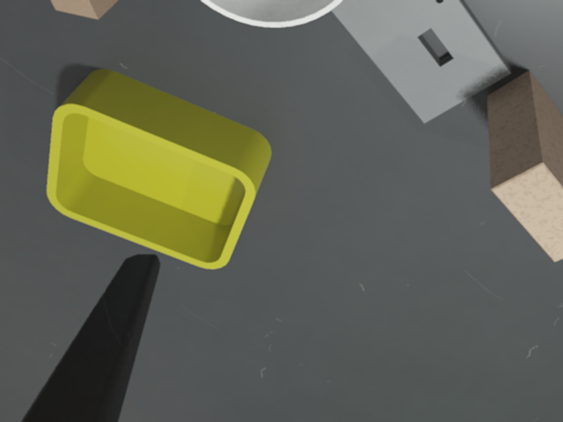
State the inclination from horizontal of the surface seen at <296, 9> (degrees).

83

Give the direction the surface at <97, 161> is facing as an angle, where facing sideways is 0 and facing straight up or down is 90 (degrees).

90

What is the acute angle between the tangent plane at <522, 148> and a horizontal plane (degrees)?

90

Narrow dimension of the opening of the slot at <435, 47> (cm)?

1.0

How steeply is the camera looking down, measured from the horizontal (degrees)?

46

